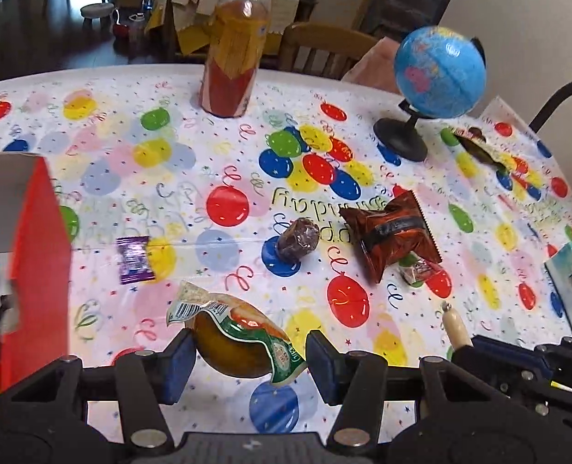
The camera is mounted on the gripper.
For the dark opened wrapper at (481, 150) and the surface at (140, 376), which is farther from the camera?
The dark opened wrapper at (481, 150)

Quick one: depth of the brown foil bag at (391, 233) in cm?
31.7 centimeters

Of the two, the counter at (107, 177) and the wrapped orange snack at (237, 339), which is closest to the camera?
The wrapped orange snack

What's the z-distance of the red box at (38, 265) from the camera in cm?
16.4 centimeters

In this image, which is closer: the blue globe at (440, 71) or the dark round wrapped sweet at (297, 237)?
The dark round wrapped sweet

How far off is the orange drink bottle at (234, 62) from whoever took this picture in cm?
36.5 centimeters

